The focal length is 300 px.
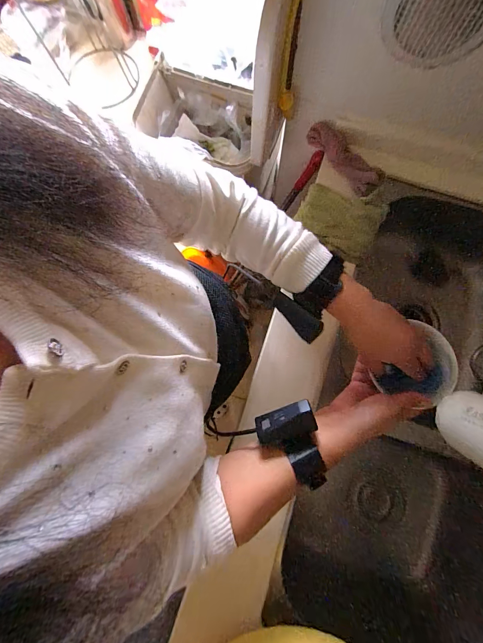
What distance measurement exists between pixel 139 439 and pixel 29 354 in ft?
0.332

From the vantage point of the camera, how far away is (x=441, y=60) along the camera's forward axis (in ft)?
1.140

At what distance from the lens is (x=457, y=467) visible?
577 mm

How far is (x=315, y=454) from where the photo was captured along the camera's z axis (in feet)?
1.187

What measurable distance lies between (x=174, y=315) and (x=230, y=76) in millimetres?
641

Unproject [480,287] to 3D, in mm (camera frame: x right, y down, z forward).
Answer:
(513, -78, 622)

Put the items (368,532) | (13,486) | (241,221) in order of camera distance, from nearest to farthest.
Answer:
(13,486), (241,221), (368,532)

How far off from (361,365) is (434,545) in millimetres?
372

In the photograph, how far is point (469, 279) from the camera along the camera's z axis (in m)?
0.622

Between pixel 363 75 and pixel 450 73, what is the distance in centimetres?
11.4

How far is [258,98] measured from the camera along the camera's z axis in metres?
0.457

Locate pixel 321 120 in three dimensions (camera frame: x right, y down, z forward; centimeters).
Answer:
(14.5, -36.4, 49.8)

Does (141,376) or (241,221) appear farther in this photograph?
(241,221)

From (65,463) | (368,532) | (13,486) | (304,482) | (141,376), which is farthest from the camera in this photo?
(368,532)

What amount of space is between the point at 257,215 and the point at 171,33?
22.23 inches

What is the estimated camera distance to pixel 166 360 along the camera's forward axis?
24.9cm

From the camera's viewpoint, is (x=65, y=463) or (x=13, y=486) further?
(x=65, y=463)

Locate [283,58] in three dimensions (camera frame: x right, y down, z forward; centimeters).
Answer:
(6.1, -38.0, 38.9)

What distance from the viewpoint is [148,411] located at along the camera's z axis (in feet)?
0.759

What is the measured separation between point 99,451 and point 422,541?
0.620 m

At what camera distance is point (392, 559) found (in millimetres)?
560

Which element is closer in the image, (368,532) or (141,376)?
(141,376)

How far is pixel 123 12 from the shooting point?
4.321 feet
